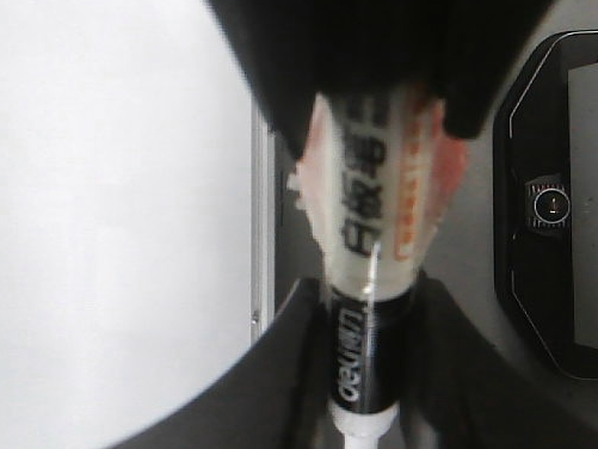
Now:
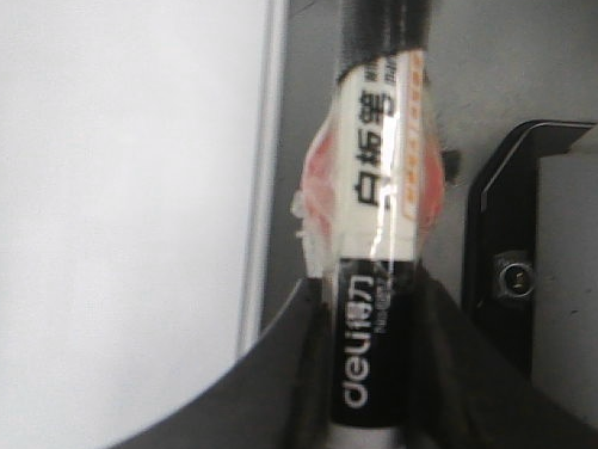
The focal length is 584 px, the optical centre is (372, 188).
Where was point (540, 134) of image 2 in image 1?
[568, 45]
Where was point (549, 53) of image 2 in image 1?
out of view
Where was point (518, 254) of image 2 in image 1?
[551, 179]
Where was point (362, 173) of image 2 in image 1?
moved
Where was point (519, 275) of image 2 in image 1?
[554, 200]
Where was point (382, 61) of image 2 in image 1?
moved
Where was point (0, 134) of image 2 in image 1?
out of view
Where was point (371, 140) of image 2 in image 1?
moved
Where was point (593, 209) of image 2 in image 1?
out of view
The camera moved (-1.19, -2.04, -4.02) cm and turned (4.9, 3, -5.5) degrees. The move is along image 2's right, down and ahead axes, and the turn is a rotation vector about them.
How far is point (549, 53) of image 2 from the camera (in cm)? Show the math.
In image 1: out of view, so can't triangulate
Estimated depth ≈ 113.4 cm
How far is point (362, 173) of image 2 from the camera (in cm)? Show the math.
In image 1: it moved, so can't triangulate
Estimated depth ≈ 10.5 cm
